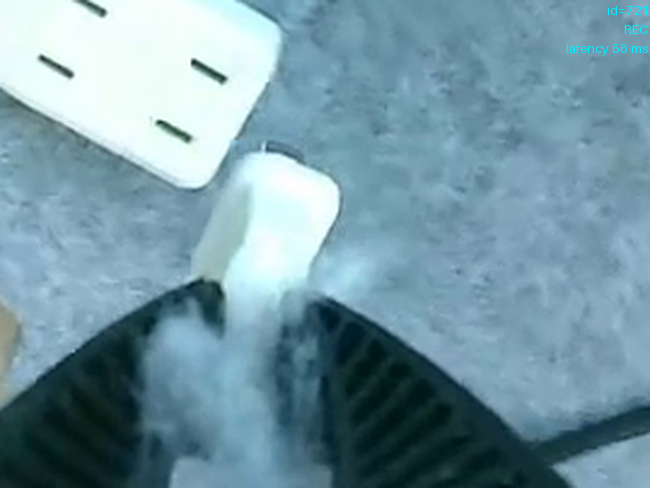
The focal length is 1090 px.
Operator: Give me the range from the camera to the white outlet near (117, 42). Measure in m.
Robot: 0.172
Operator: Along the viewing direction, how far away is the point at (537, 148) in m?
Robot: 0.194
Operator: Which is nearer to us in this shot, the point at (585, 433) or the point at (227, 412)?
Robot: point at (227, 412)
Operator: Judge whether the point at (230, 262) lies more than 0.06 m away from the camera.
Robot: Yes
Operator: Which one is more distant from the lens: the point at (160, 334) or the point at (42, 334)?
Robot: point at (42, 334)
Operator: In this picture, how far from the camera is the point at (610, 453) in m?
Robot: 0.219
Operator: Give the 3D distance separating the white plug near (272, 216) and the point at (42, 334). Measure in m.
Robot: 0.099
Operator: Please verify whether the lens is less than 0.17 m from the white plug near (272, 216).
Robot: Yes
